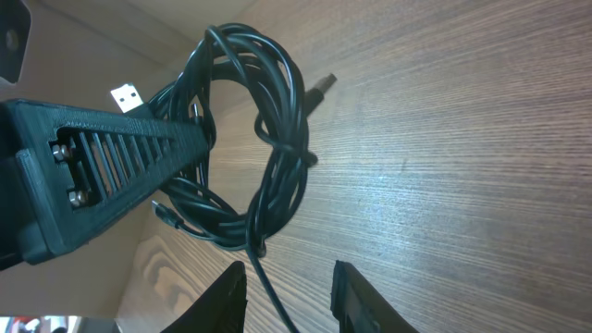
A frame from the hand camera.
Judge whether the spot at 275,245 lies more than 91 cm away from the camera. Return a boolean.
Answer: false
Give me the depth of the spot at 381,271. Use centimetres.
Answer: around 25.9 cm
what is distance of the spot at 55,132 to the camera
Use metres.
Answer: around 0.124 m
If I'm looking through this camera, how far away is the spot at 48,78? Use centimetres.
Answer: around 66.5 cm
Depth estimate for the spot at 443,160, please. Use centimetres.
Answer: around 24.7 cm
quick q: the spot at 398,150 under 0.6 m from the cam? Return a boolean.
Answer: true
